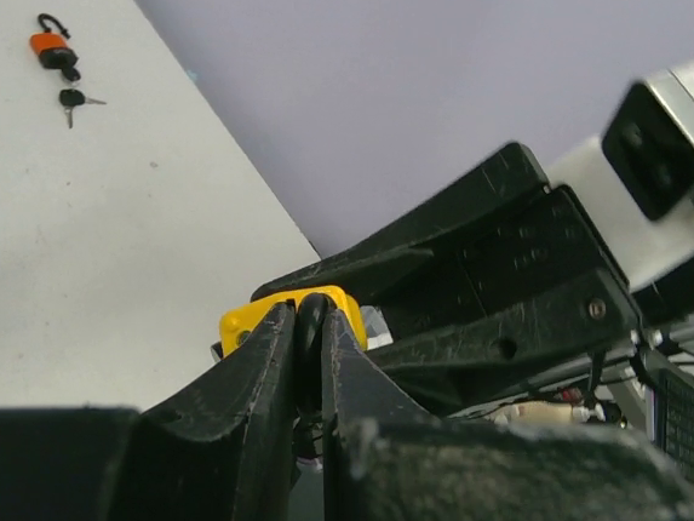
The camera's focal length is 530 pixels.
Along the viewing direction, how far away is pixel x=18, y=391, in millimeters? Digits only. 499
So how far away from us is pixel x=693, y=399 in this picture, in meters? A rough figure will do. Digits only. 0.73
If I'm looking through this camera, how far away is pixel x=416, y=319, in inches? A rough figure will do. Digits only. 9
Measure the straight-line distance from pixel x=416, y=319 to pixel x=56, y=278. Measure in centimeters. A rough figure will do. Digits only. 48
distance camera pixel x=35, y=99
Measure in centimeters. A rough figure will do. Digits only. 64
